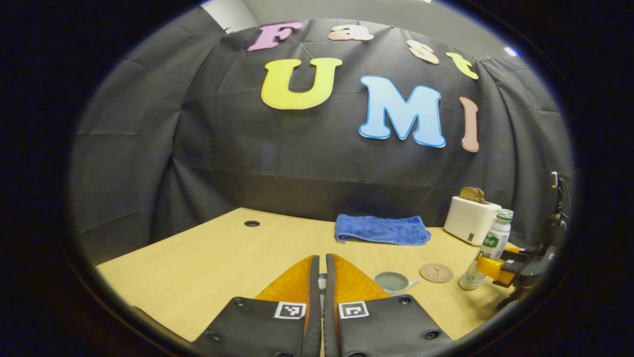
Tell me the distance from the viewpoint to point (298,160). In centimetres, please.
65.1 cm
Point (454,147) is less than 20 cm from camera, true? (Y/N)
N
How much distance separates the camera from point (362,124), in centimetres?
61.8 cm
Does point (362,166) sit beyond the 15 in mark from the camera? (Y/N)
Y
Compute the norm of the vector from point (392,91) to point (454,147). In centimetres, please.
39.7 cm
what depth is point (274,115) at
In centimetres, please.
63.4 cm
